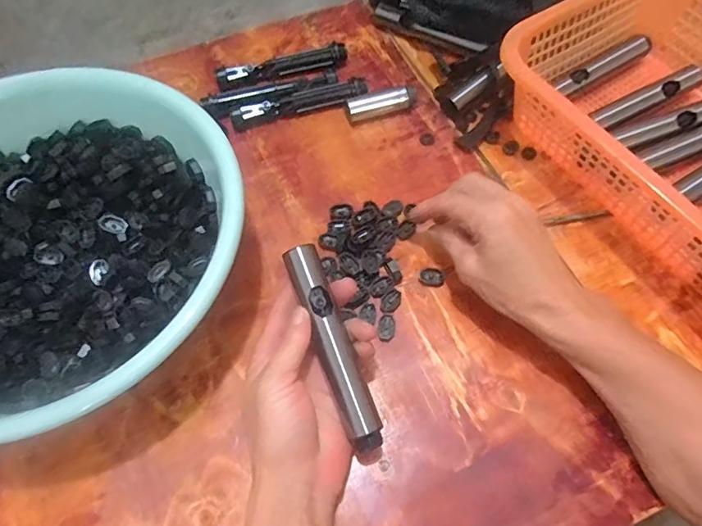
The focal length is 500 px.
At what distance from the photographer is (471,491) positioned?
35.2 centimetres

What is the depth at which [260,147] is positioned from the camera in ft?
1.645

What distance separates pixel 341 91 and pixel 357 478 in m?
0.366

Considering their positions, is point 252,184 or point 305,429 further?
point 252,184

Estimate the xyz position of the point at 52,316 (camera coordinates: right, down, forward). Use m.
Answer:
(-0.238, 0.043, 0.394)

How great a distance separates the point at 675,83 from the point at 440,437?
1.383ft

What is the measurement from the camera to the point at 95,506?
0.338 m

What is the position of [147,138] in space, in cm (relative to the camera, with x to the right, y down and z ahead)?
(-17.9, -10.9, 43.6)

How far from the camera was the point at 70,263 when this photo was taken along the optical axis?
0.420 metres

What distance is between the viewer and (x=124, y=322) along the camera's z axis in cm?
38.2

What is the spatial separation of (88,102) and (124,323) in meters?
0.196

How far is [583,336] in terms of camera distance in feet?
1.144

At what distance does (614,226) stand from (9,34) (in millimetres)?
607

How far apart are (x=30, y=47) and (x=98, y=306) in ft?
0.971

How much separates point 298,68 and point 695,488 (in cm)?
49.6

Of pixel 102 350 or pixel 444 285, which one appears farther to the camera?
pixel 444 285

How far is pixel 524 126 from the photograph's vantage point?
0.494 meters

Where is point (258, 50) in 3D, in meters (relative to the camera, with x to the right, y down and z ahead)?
(-0.105, -0.242, 0.563)

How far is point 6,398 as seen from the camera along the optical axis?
0.334 m

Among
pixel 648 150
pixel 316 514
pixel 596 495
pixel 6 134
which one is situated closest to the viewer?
pixel 316 514

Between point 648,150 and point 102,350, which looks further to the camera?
point 648,150

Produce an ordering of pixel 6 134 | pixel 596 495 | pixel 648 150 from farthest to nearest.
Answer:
pixel 648 150 → pixel 6 134 → pixel 596 495

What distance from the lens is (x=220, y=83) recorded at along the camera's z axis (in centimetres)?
52.1
